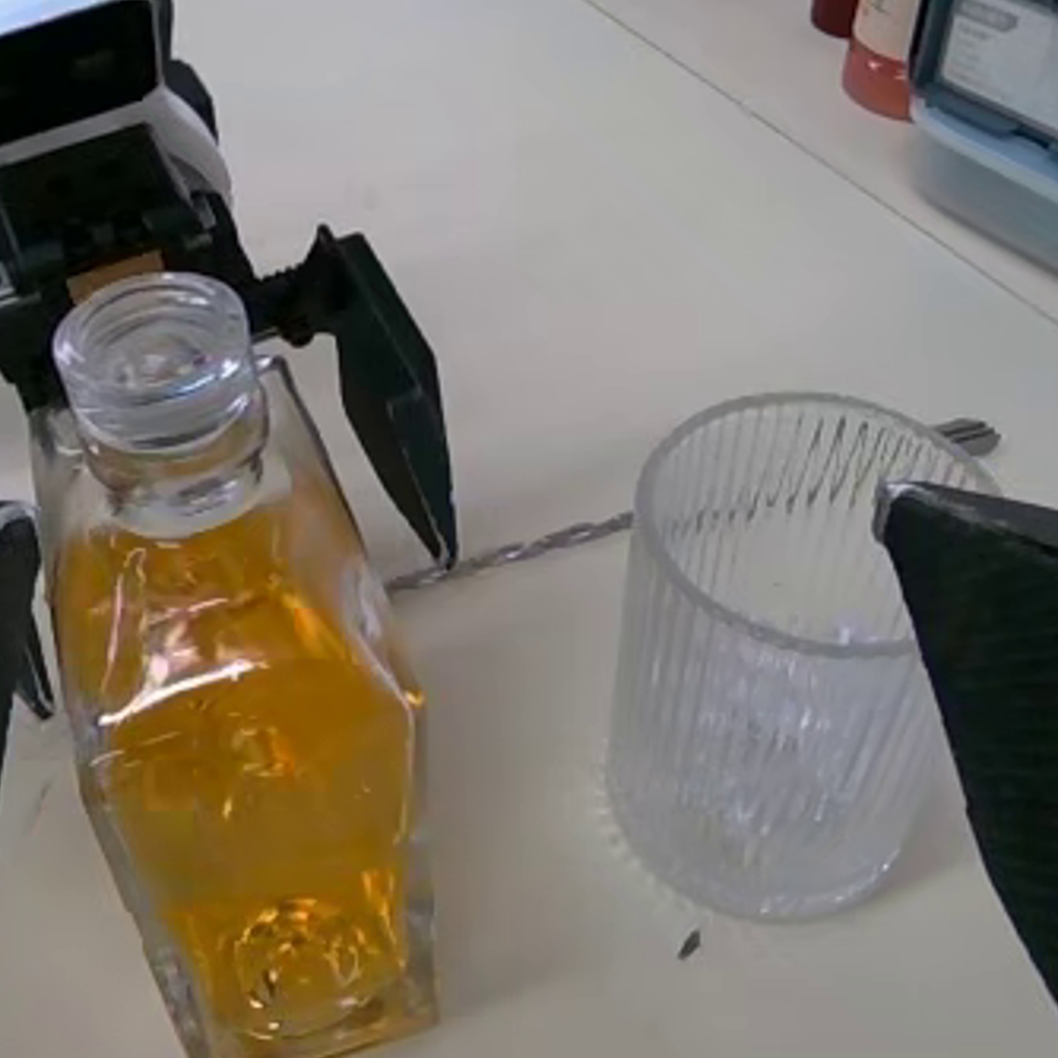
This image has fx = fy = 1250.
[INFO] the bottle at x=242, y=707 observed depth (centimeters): 17.9
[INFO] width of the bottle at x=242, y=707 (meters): 0.050
